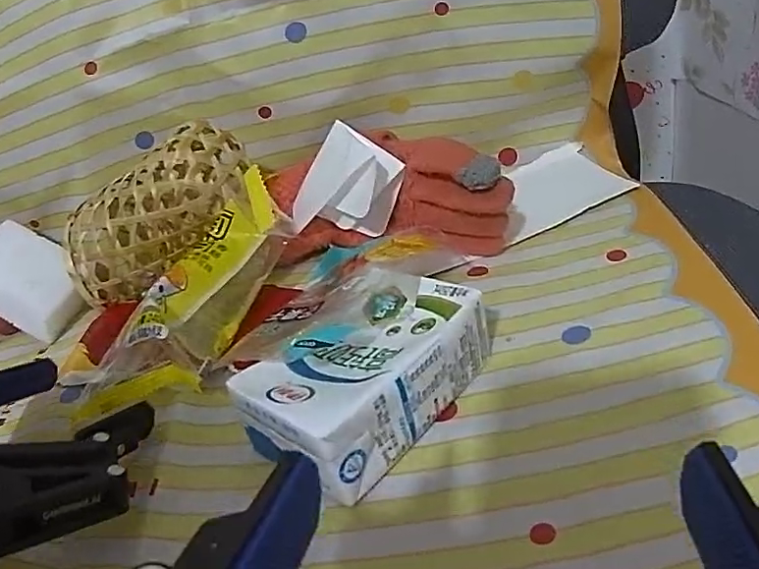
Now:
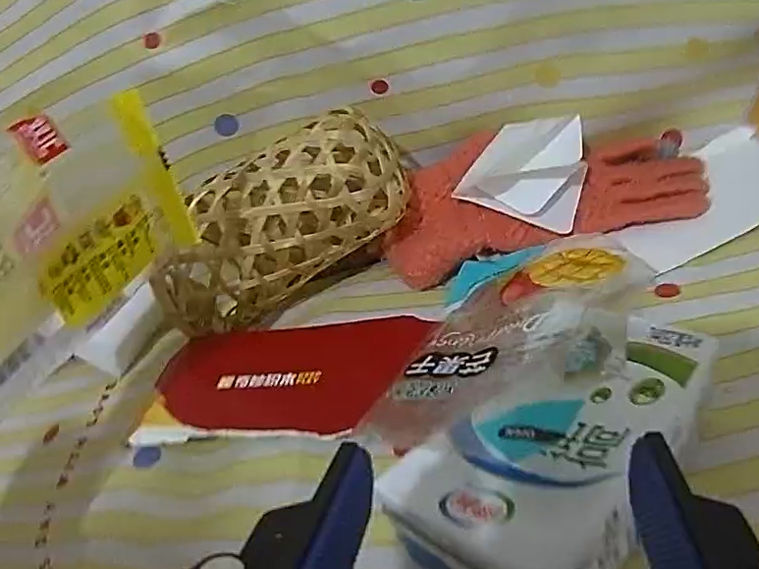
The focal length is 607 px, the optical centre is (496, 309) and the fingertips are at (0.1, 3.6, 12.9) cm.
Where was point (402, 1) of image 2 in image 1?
[284, 44]
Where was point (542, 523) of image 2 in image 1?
[330, 402]
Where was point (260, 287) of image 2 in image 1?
[144, 274]
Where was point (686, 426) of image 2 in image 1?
[449, 350]
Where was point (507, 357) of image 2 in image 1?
[330, 306]
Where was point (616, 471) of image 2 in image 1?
[386, 371]
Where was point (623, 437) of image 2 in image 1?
[397, 353]
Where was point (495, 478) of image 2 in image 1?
[306, 377]
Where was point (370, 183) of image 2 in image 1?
[206, 191]
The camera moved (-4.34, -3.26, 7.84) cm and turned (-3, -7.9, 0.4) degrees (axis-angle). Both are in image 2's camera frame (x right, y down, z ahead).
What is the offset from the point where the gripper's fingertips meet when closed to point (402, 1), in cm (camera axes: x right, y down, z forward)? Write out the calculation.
Same point in image 1: (284, 44)
Lens distortion: too large to triangulate
Depth ≈ 29.5 cm
Right of the camera ≈ -5.1 cm
Down from the camera ≈ -16.6 cm
From the fingertips = (right, down, depth) - fingertips = (-5.1, -16.6, 29.5) - (0.1, 3.6, 12.9) = (-5.2, -20.2, 16.6) cm
Between the fingers? no
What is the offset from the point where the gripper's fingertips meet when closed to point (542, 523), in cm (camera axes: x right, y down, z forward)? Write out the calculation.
Same point in image 1: (330, 402)
Lens distortion: small
With the camera's turn undone = (330, 402) rotated by (3, 7.9, -0.4) degrees = (419, 368)
Disparity in y = 368 - 523 = -155 px
Pixels from centre = 368 - 309 = 59 px
Depth = (focal length * move down - pixels from centre * move ahead) / disparity = (607 * (-3.26) - 59 * 7.84) / (-155) = (-1978.82 - 462.56) / (-155) = -2441.38 / (-155) = 15.8 cm
Right of the camera ≈ 1.2 cm
Down from the camera ≈ 5.8 cm
From the fingertips = (right, down, depth) - fingertips = (1.2, 5.8, 15.8) - (0.1, 3.6, 12.9) = (1.1, 2.2, 2.9) cm
Between the fingers? no
